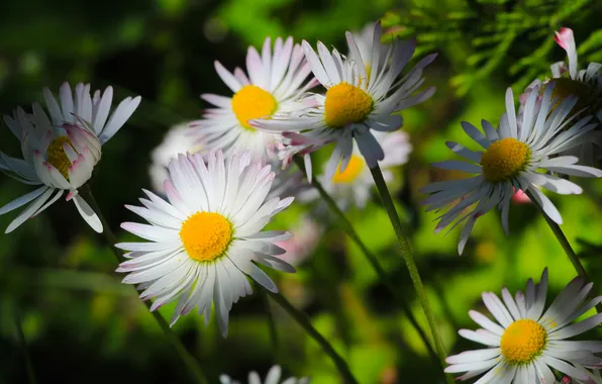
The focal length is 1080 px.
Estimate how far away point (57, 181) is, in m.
0.148
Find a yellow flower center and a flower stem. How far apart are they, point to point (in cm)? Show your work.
Yellow flower center: at (206, 235), depth ≈ 15.0 cm
Flower stem: at (374, 263), depth ≈ 16.9 cm
Difference in the image plane ≈ 2.5 cm
Depth difference = 16.9 − 15.0 = 1.9 cm
Distance = √(difference in the image plane² + depth difference²) = √(2.5² + 1.9²) = 3.1 cm
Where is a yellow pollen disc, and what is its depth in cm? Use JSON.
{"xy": [505, 160], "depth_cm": 14.4}
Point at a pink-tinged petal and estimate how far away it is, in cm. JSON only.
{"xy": [569, 48], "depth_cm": 15.3}
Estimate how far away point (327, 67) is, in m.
0.151
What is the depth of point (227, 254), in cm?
15.1
